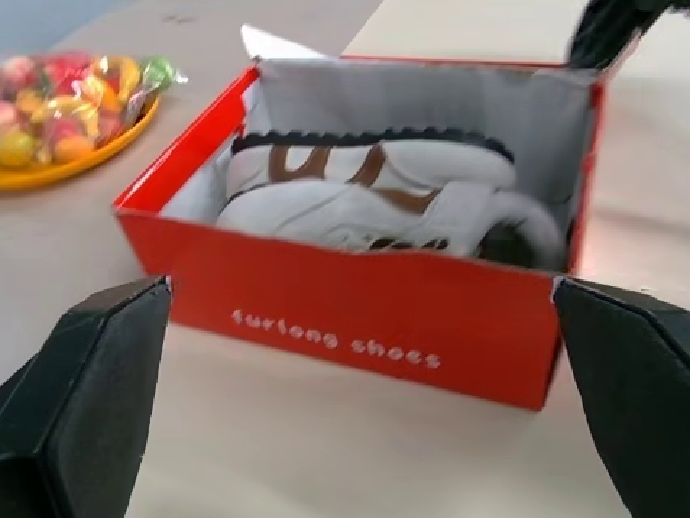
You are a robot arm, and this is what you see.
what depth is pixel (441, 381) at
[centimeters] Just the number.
25
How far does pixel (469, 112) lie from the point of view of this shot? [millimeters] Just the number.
332
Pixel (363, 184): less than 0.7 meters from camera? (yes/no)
Yes
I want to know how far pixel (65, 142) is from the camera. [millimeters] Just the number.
418
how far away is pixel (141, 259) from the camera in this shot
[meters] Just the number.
0.27
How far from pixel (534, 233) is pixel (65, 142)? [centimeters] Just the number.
35
